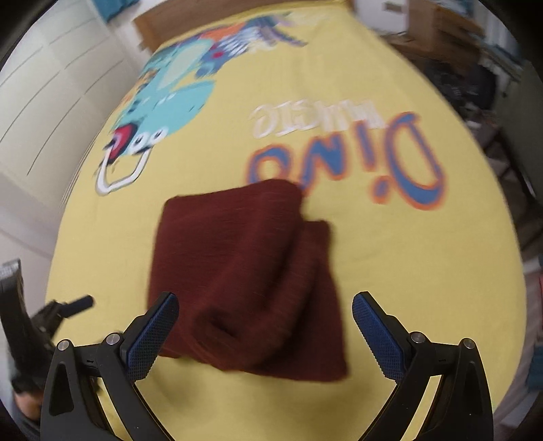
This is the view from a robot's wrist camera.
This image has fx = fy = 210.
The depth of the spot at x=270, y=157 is 34.2 centimetres.
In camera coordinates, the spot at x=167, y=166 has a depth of 40.1 centimetres.
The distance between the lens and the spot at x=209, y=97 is 49.4 centimetres.
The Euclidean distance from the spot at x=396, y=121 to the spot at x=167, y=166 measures 49.7 centimetres.
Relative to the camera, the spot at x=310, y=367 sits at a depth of 20.4 centimetres.
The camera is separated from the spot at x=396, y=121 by 32.8 centimetres.
